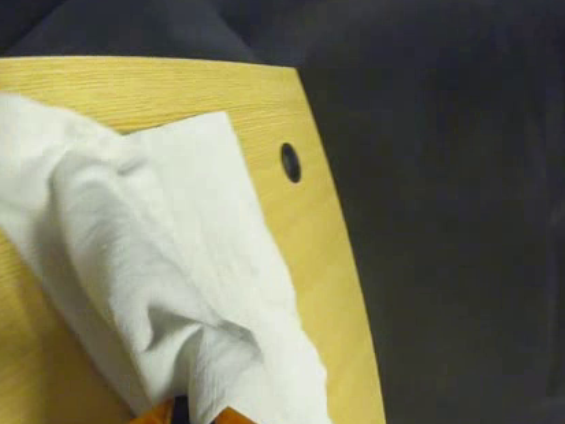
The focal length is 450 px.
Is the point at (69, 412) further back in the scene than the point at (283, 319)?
no
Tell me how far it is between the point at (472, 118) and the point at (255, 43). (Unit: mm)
346 millimetres
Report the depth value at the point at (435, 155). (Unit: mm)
629 millimetres
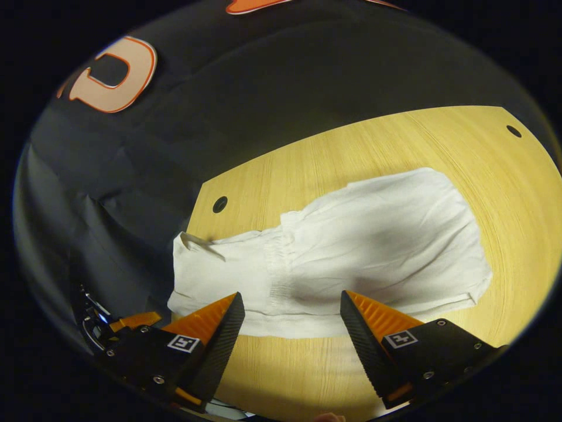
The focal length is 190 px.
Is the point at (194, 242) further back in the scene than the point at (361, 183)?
yes
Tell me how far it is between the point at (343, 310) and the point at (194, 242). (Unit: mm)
430 millimetres
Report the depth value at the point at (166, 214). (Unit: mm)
646 millimetres
